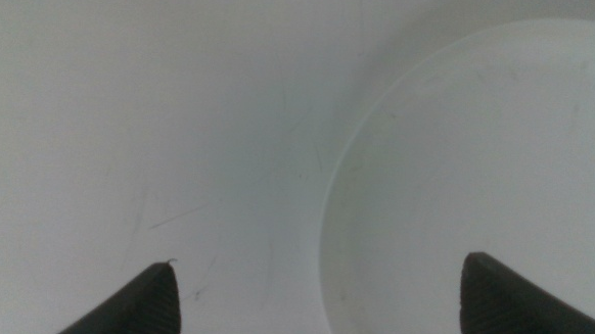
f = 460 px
(1) If you stretched a string from the white bowl located at (492, 192) straight to the point at (491, 4), how long would it be? Answer in a sentence.
Solution: Taking depth into account, the white bowl located at (492, 192) and the point at (491, 4) are 7.6 centimeters apart.
(2) Depth of the white bowl located at (492, 192) from the viewer? Answer in a sentence.
Solution: The camera's distance to the white bowl located at (492, 192) comes out to 19.1 centimeters.
(3) Guess how far the point at (459, 238) is from the lens. Answer in a sentence.
Solution: Along the camera's viewing axis, the point at (459, 238) is 19.3 centimeters out.
(4) Distance from the point at (382, 103) to the point at (432, 125)? Answer in a sentence.
Solution: The segment joining the point at (432, 125) and the point at (382, 103) has a length of 2.3 centimeters.
(5) how far the point at (591, 24) from the point at (459, 238)
Answer in a sentence.
Solution: In the real scene, the point at (591, 24) and the point at (459, 238) are separated by 10.3 centimeters, point to point.
(6) How far is the point at (217, 34) from the point at (111, 8)? Answer in a sentence.
Solution: The 3D distance between the point at (217, 34) and the point at (111, 8) comes to 4.1 centimeters.
(7) Please verify whether the lens is less than 40 centimeters from the point at (432, 125).
Solution: Yep.
(8) How far is the point at (491, 4) from me, looking through this camera? Answer in a sentence.
Solution: The point at (491, 4) appears at a camera distance of 18.6 centimeters.
